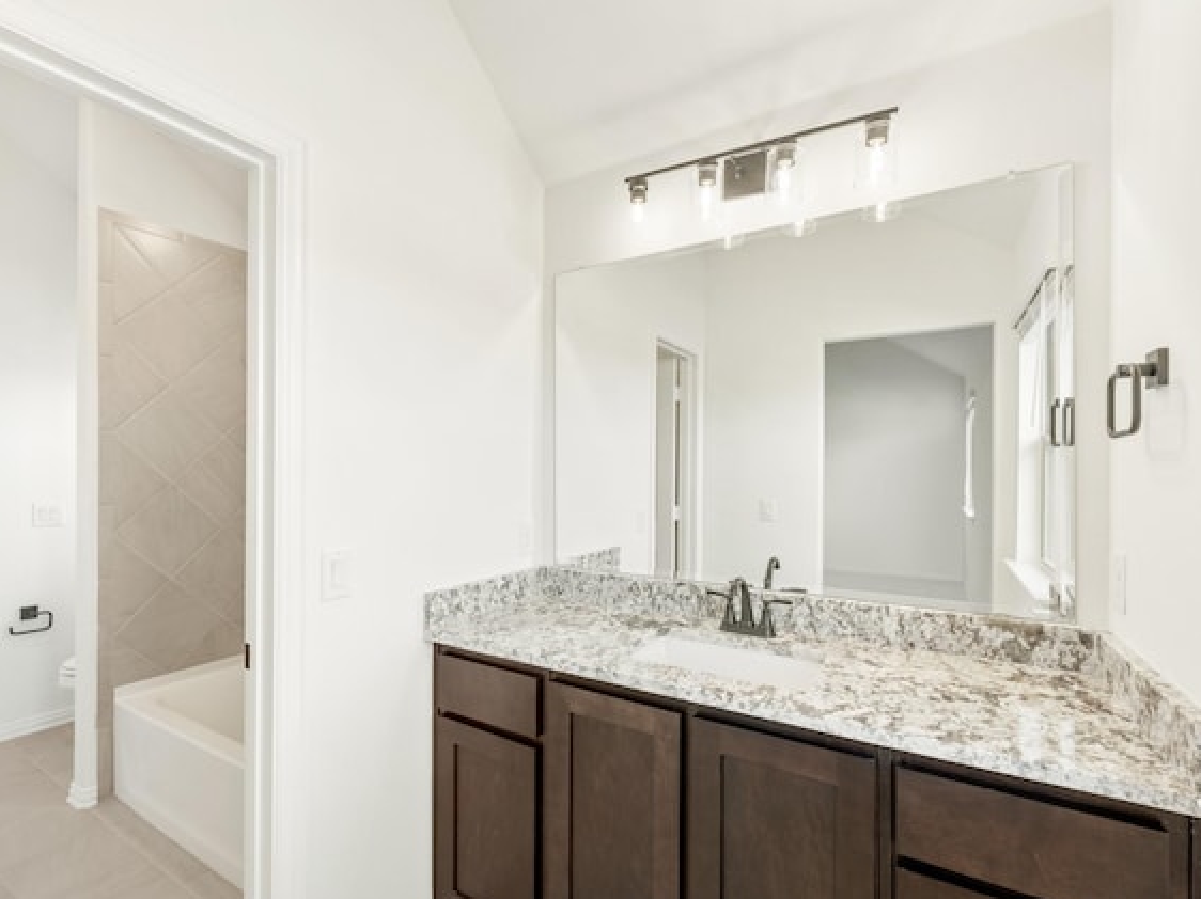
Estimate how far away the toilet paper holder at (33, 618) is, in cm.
319.2
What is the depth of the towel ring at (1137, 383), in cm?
111.7
